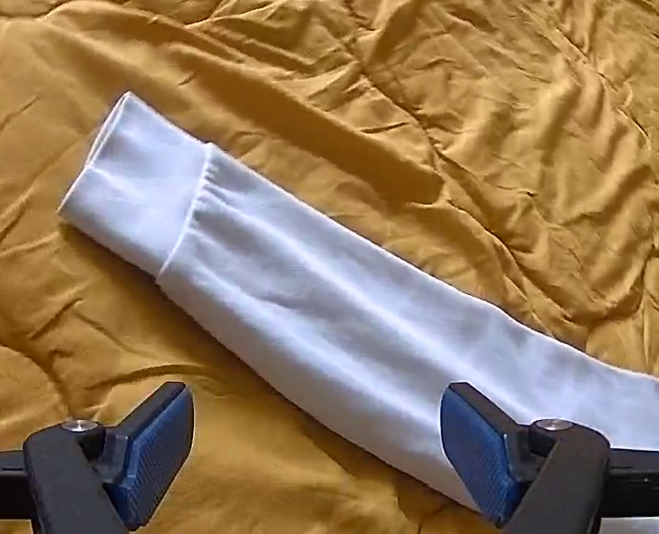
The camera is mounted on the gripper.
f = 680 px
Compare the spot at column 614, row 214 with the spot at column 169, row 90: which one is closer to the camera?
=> the spot at column 169, row 90
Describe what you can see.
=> A white long sleeve with a cuffed end lies across rumpled mustard-yellow fabric, with two blue-padded gripper fingers in the foreground.
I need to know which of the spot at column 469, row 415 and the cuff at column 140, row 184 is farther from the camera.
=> the cuff at column 140, row 184
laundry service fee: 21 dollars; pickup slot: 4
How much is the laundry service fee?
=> 21 dollars
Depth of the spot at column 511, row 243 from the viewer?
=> 45.2 centimeters
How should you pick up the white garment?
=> Pinch the fabric gently and lift slowly.
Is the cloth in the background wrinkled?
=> Yes, it's wrinkled.
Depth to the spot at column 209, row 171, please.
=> 31.2 centimeters
